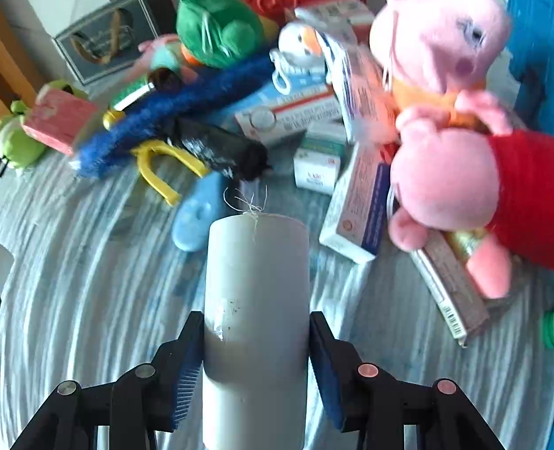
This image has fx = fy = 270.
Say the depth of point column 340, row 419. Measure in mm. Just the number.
60
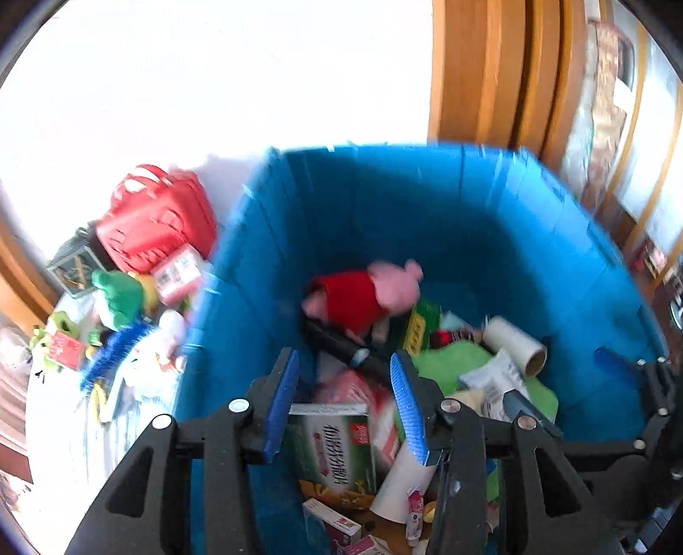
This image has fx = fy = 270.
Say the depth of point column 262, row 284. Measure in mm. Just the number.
260
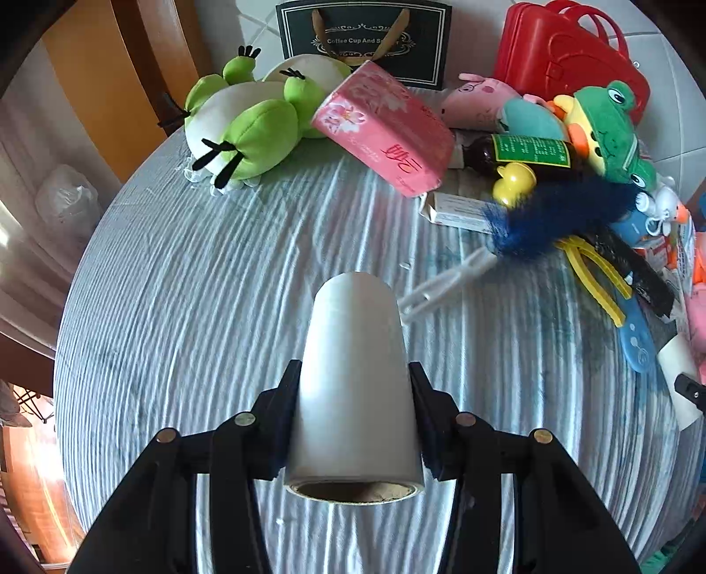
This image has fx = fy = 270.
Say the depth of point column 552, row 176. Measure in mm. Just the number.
198
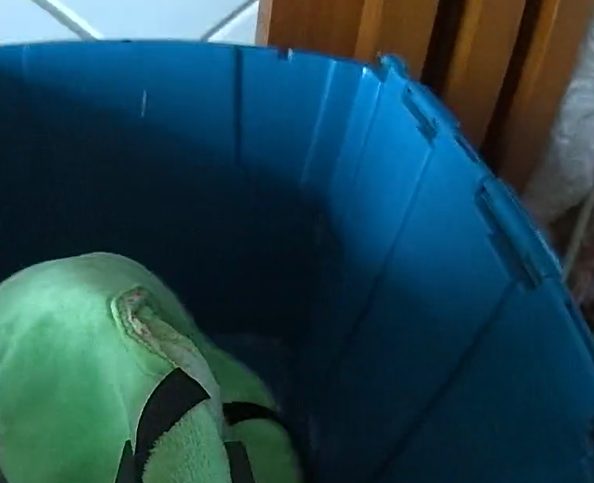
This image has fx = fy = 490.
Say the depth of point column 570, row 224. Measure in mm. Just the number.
912
